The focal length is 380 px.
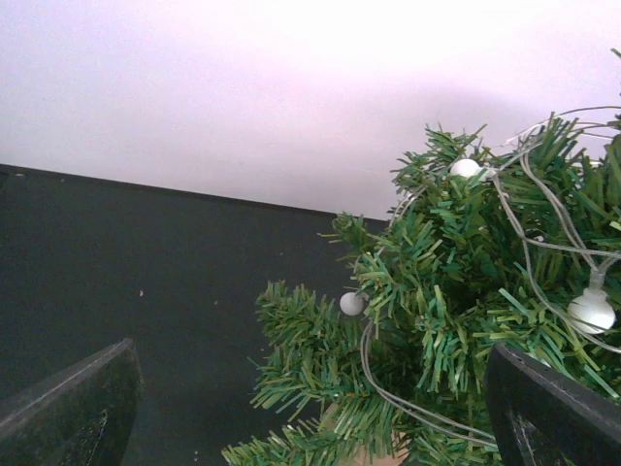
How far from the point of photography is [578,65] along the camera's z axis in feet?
1.824

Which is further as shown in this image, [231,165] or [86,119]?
[231,165]

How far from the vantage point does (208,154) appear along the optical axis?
0.574 metres

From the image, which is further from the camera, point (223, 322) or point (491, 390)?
point (223, 322)

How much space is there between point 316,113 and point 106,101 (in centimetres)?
28.2

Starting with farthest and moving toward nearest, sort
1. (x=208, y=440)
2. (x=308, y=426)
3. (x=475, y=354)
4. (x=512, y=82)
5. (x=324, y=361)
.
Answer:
1. (x=512, y=82)
2. (x=208, y=440)
3. (x=308, y=426)
4. (x=324, y=361)
5. (x=475, y=354)

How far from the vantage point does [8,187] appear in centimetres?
49.9

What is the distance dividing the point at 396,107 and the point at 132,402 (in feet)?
1.804

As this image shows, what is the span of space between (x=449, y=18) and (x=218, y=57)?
298 mm

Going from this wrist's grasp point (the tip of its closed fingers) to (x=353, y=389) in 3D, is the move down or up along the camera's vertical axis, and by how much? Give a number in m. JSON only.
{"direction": "down", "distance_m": 0.070}

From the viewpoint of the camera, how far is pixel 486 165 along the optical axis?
0.203 m

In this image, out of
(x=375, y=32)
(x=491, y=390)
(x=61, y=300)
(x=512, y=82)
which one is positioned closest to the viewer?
(x=491, y=390)

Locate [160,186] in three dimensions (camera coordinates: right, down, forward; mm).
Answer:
(-240, -77, 603)

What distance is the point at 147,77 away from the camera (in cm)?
48.0

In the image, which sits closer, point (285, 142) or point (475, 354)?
point (475, 354)

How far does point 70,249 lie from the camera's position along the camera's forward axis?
0.461 meters

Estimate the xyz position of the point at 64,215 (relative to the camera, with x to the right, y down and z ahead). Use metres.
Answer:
(-0.324, -0.027, 0.496)

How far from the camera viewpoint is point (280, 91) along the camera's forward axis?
1.703 feet

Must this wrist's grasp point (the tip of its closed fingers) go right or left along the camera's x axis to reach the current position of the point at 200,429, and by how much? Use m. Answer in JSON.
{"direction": "left", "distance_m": 0.107}

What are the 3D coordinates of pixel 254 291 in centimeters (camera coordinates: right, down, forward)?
(-7.4, 7.3, 49.7)

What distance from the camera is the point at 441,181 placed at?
8.07 inches

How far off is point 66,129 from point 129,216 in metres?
0.143

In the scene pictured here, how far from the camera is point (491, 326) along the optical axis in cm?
15.2

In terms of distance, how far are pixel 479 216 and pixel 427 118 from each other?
42.3 centimetres

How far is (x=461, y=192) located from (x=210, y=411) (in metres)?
0.319

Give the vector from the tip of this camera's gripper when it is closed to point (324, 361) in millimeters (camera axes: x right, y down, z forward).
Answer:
(8, 52, 160)

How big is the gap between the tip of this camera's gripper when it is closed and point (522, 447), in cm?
4.8
